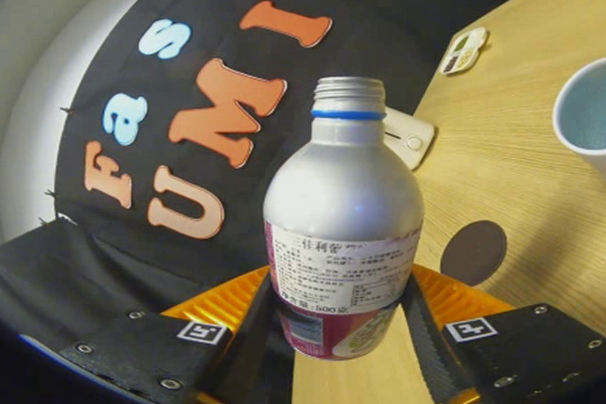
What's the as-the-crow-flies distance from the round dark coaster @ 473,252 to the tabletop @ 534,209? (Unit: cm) 10 cm
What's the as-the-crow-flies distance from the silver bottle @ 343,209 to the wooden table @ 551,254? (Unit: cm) 26 cm
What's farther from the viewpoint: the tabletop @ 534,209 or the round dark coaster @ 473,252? The round dark coaster
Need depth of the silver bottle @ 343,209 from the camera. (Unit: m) 0.09 m
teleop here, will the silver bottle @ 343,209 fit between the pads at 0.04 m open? No
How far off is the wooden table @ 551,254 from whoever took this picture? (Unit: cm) 21 cm
